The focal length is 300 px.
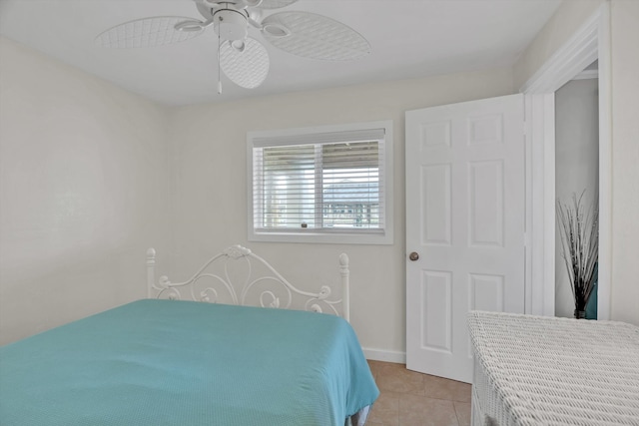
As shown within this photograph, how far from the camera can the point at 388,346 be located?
2.55 meters

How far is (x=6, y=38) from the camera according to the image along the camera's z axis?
6.01 feet

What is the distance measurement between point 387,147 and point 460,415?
1937mm

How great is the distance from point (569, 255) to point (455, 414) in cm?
138

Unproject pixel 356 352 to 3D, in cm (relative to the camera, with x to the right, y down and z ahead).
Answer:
(19, 72, 155)

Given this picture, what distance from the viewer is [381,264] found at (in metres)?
2.56

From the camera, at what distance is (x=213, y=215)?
302 centimetres

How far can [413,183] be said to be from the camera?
7.76ft

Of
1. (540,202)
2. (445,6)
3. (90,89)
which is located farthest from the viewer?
(90,89)

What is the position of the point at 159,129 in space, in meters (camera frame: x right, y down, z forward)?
(-1.61, -0.84, 3.03)

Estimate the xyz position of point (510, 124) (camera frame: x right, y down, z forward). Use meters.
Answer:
(1.30, -0.60, 2.05)

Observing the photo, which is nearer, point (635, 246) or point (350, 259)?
point (635, 246)

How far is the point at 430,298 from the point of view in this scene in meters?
2.32

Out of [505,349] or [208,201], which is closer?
[505,349]

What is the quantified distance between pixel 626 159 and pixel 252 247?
257 cm

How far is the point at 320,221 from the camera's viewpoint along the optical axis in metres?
2.76

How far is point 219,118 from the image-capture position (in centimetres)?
299

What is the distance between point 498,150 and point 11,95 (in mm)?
3154

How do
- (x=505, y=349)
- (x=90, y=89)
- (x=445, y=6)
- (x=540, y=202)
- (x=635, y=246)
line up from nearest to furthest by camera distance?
(x=505, y=349) < (x=635, y=246) < (x=445, y=6) < (x=540, y=202) < (x=90, y=89)

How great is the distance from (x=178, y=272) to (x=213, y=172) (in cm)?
110

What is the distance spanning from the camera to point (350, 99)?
2615mm

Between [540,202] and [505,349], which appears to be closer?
[505,349]

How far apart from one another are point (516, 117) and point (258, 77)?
1.73 metres
